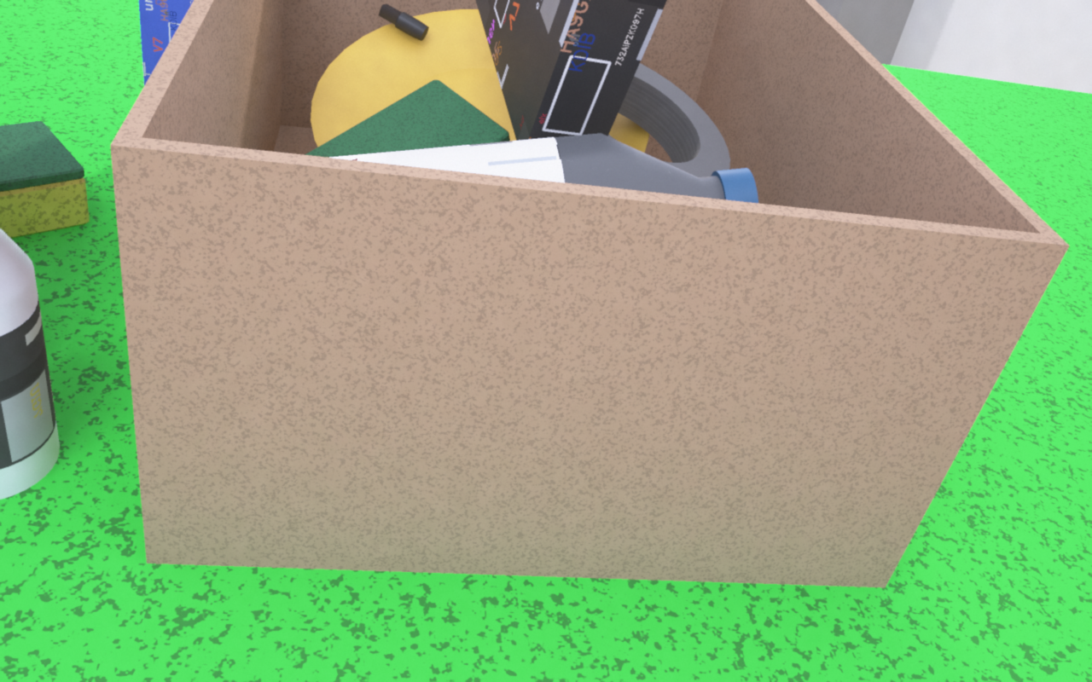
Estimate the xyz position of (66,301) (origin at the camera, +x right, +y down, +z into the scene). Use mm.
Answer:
(-237, -20, 493)

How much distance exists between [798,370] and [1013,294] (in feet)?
0.251

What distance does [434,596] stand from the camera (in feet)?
1.255

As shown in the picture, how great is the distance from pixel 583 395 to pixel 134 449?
0.201 m

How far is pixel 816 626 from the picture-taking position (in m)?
0.403

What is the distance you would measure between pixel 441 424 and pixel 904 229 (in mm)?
167

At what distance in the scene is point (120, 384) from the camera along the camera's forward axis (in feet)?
1.478

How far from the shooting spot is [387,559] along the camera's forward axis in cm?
38.5

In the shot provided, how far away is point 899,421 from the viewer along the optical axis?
1.214ft

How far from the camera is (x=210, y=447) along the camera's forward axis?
0.343m

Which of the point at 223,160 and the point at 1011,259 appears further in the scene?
the point at 1011,259

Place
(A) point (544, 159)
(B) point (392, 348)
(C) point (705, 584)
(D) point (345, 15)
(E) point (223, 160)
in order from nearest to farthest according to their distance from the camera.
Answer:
(E) point (223, 160) → (B) point (392, 348) → (A) point (544, 159) → (C) point (705, 584) → (D) point (345, 15)

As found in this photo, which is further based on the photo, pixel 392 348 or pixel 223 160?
pixel 392 348

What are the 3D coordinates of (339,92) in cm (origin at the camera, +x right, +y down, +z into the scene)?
(-11.8, -14.3, 57.4)

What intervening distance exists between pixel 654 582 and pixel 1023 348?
339 mm

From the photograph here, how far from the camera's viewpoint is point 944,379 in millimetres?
360

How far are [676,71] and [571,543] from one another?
1.357ft

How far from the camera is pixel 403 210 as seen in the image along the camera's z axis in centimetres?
29.7

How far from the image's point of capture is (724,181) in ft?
1.319

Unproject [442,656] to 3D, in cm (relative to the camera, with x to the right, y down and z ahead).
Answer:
(-3.7, 11.4, 36.1)

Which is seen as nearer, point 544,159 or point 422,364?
point 422,364

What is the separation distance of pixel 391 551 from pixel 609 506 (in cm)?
8.5

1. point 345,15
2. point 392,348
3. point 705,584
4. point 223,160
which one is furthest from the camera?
point 345,15
